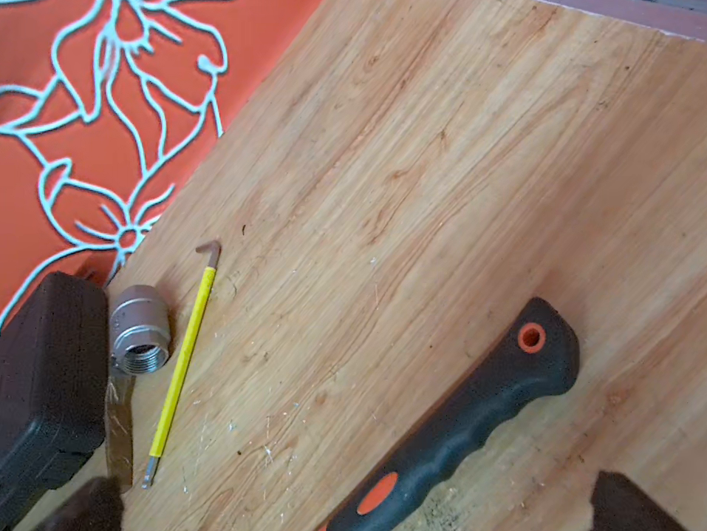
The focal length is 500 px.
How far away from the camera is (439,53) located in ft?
1.157

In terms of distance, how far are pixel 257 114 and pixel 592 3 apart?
0.327 m

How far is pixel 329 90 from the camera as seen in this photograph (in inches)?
16.96

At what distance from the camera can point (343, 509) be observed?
248 millimetres

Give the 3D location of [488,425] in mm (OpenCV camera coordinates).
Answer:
(58, 62, 217)

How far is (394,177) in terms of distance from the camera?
0.333m

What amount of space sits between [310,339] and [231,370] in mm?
79

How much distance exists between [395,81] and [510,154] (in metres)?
0.134

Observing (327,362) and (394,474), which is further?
(327,362)

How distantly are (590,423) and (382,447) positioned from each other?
10.4 centimetres

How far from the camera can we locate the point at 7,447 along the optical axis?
41.1cm

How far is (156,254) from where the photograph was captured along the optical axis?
527 mm

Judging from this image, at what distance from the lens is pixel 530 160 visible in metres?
0.268

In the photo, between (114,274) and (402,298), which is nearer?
(402,298)

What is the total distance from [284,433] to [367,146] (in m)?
0.193

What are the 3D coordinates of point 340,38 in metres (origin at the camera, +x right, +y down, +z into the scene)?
(-0.012, -0.202, 0.454)

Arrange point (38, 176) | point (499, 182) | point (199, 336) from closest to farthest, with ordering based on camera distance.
point (499, 182) < point (199, 336) < point (38, 176)

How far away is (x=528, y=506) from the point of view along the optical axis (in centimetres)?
20.9

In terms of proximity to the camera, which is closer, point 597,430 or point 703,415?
point 703,415

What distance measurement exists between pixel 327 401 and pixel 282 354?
0.182 feet

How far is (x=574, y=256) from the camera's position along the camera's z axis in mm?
232

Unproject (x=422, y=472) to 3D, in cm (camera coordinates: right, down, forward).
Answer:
(3.0, 8.3, 22.5)

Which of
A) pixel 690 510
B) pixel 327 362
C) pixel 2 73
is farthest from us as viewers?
pixel 2 73
